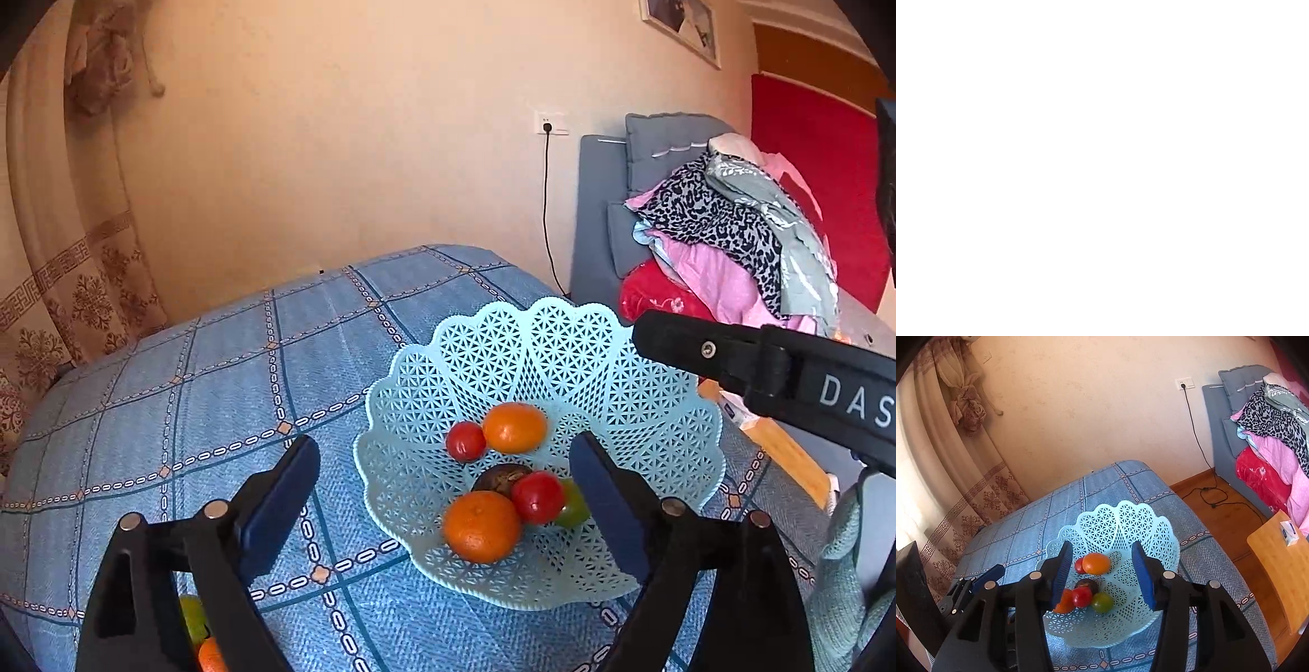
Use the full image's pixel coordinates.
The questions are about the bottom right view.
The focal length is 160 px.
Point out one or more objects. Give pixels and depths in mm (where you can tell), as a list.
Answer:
- pale blue lattice basket (1154, 532): 207 mm
- wooden side table (1278, 569)

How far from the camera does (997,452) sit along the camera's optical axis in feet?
3.231

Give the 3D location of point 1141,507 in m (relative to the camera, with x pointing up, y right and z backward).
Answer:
(-0.002, 0.059, -0.224)

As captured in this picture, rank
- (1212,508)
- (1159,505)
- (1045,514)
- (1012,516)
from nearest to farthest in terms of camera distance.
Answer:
(1159,505), (1045,514), (1012,516), (1212,508)

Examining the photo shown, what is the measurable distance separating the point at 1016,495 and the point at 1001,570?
1147 mm

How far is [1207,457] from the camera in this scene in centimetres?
120.8

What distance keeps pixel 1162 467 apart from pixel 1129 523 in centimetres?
115.4

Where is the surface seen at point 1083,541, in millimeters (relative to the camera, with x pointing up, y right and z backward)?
(-64, -33, -280)

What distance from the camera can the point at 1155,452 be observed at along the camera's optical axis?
1164 mm

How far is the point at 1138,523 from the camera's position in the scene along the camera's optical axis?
9.29 inches

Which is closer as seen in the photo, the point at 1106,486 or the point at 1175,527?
the point at 1175,527

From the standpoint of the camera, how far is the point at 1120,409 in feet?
3.168

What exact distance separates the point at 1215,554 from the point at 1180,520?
0.092m

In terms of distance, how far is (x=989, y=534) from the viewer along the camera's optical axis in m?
0.532

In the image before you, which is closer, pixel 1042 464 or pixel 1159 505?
pixel 1159 505

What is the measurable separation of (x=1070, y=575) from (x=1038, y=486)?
1.112 m

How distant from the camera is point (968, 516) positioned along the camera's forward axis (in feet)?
2.014

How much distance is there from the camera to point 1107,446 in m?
1.112
